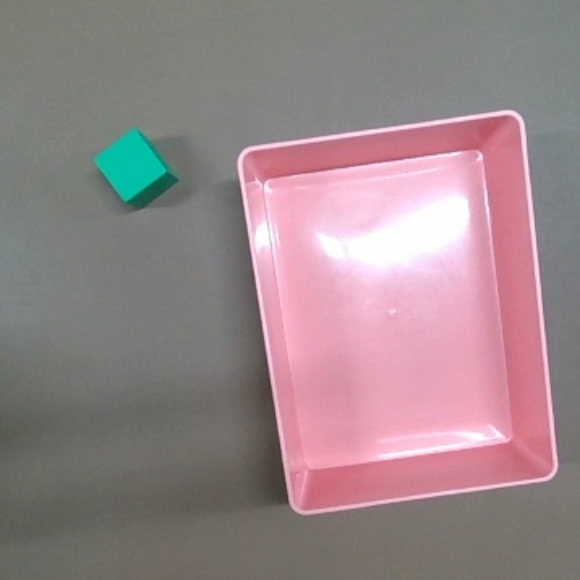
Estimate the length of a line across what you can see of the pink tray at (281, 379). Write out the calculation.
Real span: about 32.5 cm
Opposite edges: (378, 130), (429, 496)
Span in pixels = sqrt((429 - 378)^2 + (496 - 130)^2) = 370 px
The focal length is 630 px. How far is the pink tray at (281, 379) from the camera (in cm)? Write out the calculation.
Depth = focal length * real span / span in pixels = 630 * 32.5 / 370 = 55.3 cm
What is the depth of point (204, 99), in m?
0.60
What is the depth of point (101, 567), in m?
0.67
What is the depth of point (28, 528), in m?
0.66
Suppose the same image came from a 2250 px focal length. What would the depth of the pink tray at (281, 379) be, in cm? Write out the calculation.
Depth = focal length * real span / span in pixels = 2250 * 32.5 / 370 = 197.6 cm
